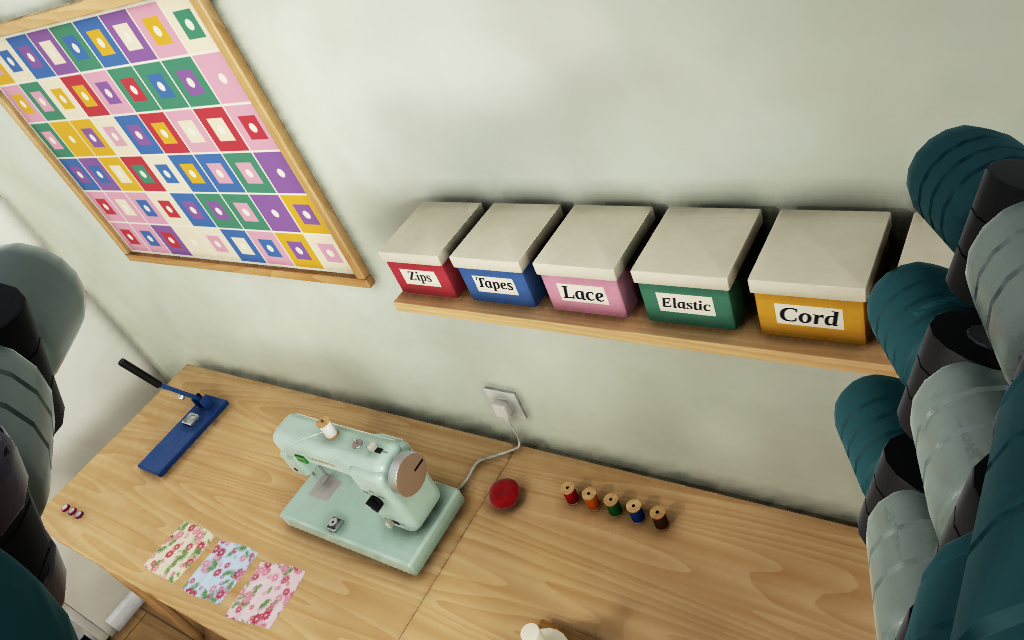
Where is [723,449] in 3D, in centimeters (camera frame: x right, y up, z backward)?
(39.2, -24.0, -141.2)

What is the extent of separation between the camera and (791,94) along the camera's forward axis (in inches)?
34.05

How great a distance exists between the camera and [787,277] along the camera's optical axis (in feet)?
2.816

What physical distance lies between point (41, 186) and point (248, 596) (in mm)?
1309

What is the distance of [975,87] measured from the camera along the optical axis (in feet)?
2.508

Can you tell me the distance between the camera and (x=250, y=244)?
174.5cm

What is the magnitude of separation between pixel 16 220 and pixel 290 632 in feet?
5.463

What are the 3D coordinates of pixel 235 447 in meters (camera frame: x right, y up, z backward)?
(-0.766, -0.353, -2.114)

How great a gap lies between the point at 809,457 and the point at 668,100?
69.5 cm

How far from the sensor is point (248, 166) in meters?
1.517

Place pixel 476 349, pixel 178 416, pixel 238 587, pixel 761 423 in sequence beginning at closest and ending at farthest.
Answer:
pixel 761 423, pixel 476 349, pixel 238 587, pixel 178 416

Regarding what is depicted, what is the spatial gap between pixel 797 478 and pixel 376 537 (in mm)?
868

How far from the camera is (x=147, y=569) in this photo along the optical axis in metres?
1.874

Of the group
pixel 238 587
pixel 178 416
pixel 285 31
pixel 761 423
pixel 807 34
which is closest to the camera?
pixel 807 34

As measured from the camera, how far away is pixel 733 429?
1.355 meters

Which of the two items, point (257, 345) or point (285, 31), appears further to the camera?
point (257, 345)

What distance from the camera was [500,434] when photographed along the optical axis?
181.7cm

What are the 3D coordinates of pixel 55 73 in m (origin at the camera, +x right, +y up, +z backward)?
(-0.979, 0.529, -1.636)

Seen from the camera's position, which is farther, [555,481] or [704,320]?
[555,481]

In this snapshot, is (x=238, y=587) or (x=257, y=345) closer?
(x=238, y=587)

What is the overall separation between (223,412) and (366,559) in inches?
33.00

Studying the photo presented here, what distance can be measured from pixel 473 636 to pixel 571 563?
0.229 m

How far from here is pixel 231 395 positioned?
230.9 centimetres
